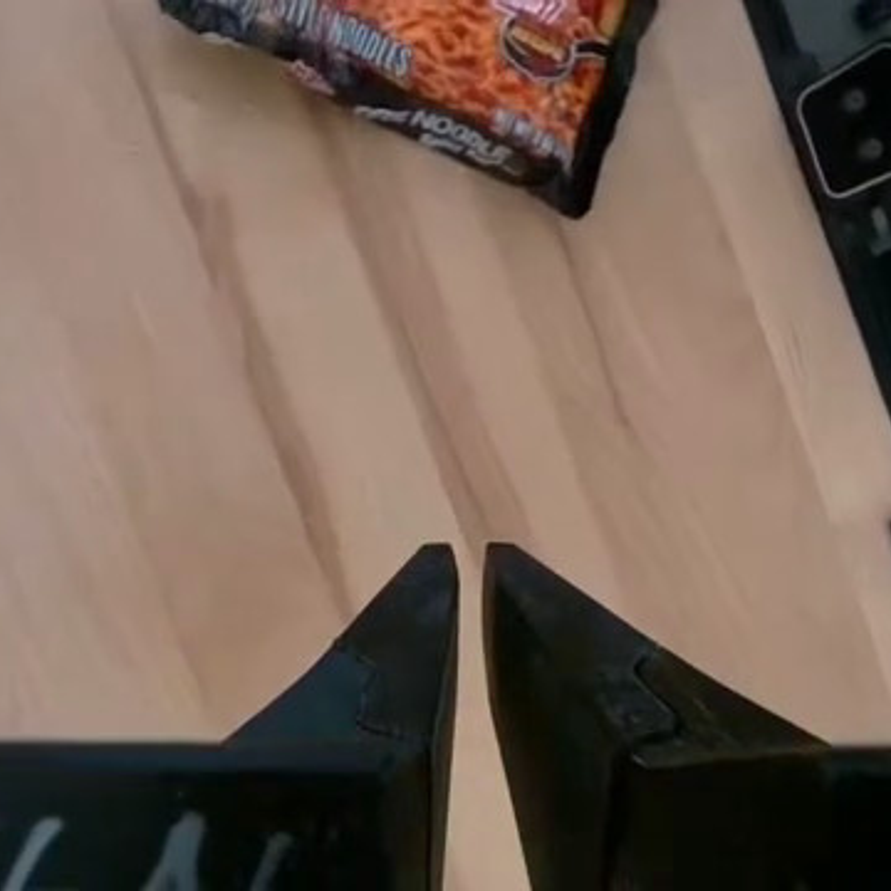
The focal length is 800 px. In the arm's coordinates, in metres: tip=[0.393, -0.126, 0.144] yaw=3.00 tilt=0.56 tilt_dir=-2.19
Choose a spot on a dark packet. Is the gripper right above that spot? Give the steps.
Dark packet: at (421, 73)
Where the gripper would land: (308, 579)
Gap right in the picture ≈ 0.024 m
Gap up in the picture ≈ 0.149 m
Picture right, in the arm's axes = (cos(yaw), sin(yaw)) = (cos(3.00), sin(3.00)) = (-0.990, 0.141)
Picture up, in the arm's axes = (-sin(yaw), cos(yaw)) = (-0.141, -0.990)
Move = gap right × picture right + gap up × picture up = 0.024 × (-0.990, 0.141) + 0.149 × (-0.141, -0.990) = (-0.045, -0.144) m
New position = tip + move = (0.393, -0.126) + (-0.045, -0.144) = (0.348, -0.270) m
Distance to move = √((-0.045)² + (-0.144)²) = 0.151 m
Lined up (within 0.02 m)? 0.151 ≥ 0.02, so no
